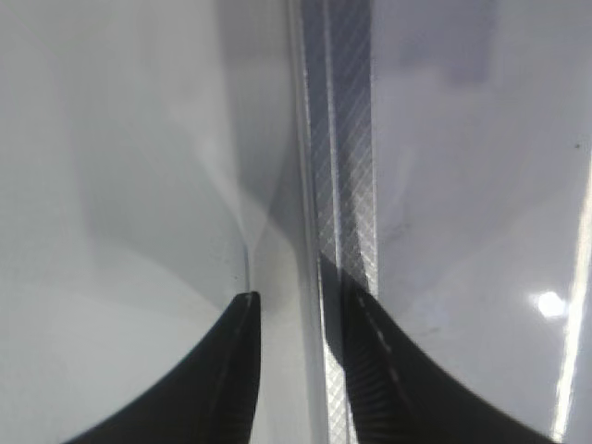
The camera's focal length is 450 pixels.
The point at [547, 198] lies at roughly 4.6 inches from the camera.
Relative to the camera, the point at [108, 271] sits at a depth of 4.3 inches.
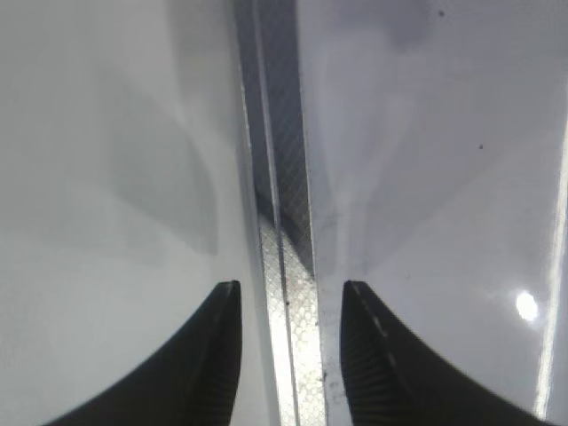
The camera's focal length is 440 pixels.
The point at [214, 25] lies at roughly 4.4 inches from the camera.
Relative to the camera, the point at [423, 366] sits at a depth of 3.0 inches.
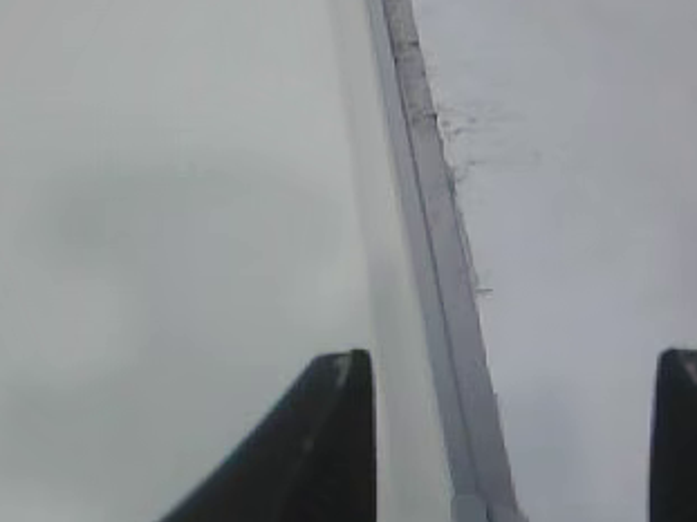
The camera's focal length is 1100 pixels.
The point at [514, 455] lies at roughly 12.9 inches from the camera.
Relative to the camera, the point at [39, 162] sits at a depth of 16.4 inches.
